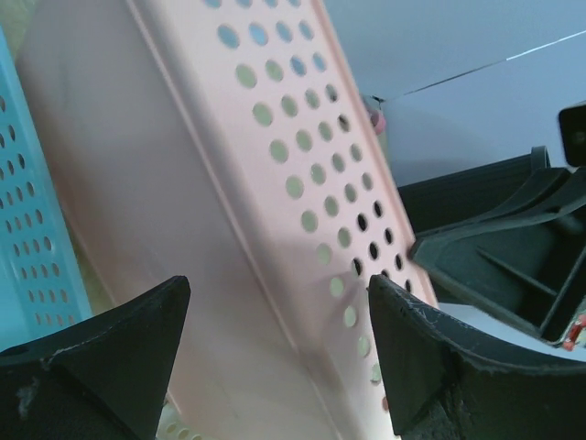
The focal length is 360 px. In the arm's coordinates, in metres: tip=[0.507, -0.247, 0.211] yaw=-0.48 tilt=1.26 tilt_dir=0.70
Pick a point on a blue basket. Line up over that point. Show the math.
Blue basket: pixel (43, 298)
Going straight down, the gripper lands at: (277, 283)
Error right in the picture ≈ -0.039 m
Error up in the picture ≈ -0.005 m
Picture right, in the arm's axes = (cos(yaw), sin(yaw)) = (cos(-0.48), sin(-0.48)) = (0.887, -0.462)
Picture up, in the arm's axes = (-sin(yaw), cos(yaw)) = (0.462, 0.887)
Move = error right * picture right + error up * picture up = -0.039 * (0.887, -0.462) + (-0.005) * (0.462, 0.887) = (-0.037, 0.014) m
Goal = tip + move = (0.507, -0.247) + (-0.037, 0.014) = (0.470, -0.233) m
Length of the move = sqrt((-0.037)^2 + 0.014^2) = 0.040 m
Lined up before the move (within 0.02 m)? 0.040 >= 0.02, so no
